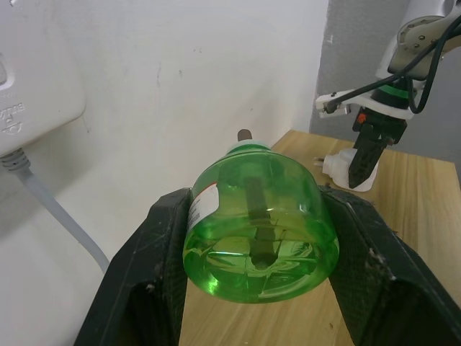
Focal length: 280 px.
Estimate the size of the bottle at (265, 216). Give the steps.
Actual span ≈ 4.6 cm
Opposite edges: (253, 302), (275, 153)
Span in the image = √((275 - 253)² + (302 - 153)²) = 151 px
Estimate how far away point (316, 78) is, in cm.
67.5
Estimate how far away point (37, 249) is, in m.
0.201
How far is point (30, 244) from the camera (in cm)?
19.6
